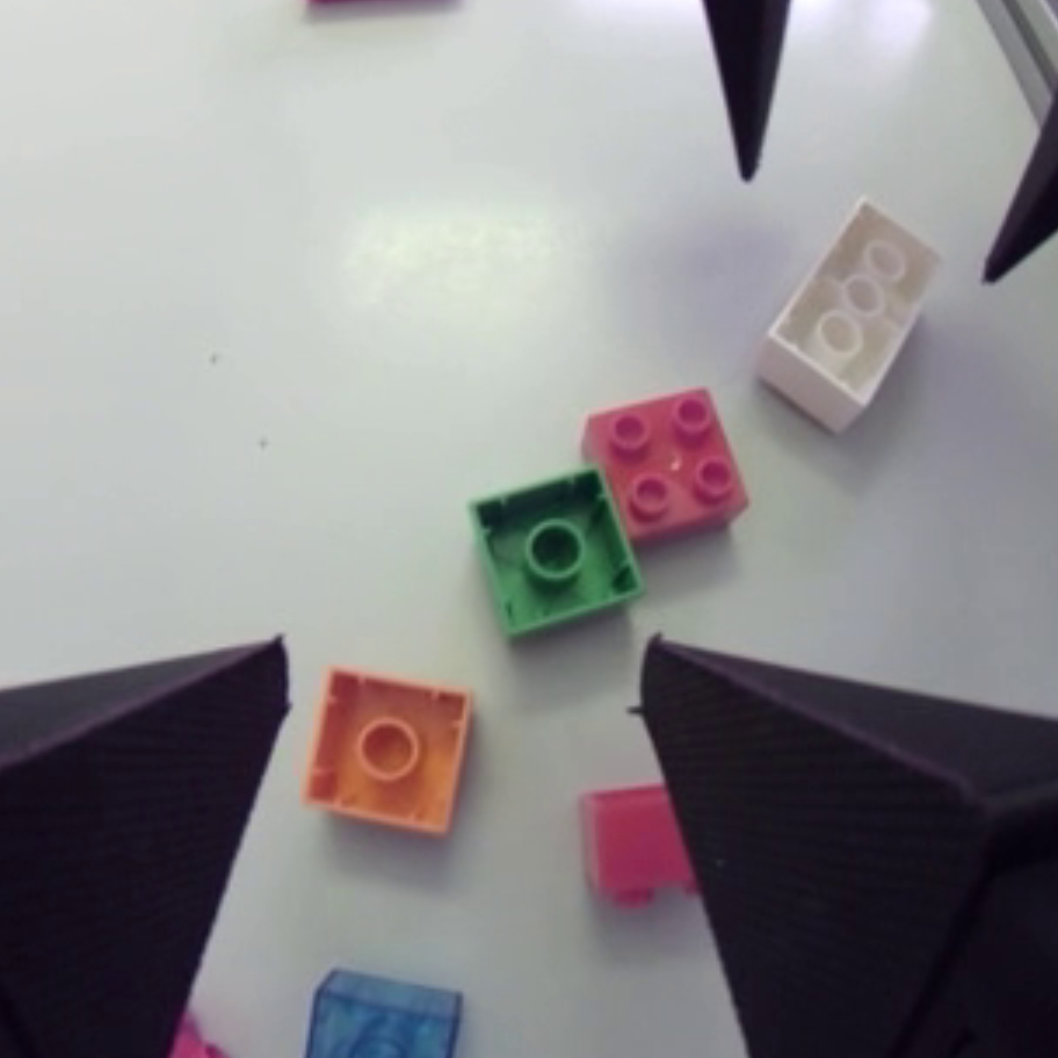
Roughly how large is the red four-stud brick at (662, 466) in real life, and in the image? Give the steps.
Physical size: about 3.3 cm
Edge pixels: (640, 403), (687, 534)
Apparent size = sqrt((687 - 640)^2 + (534 - 403)^2) = 139 px
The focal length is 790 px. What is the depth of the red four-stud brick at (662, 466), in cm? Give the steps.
Depth = focal length * physical size / apparent size = 790 * 3.3 / 139 = 18.8 cm
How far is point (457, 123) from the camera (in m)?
0.245
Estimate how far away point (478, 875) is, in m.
0.166
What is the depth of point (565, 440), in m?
0.203
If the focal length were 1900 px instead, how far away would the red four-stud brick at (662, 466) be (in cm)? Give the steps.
Depth = focal length * physical size / apparent size = 1900 * 3.3 / 139 = 45.1 cm
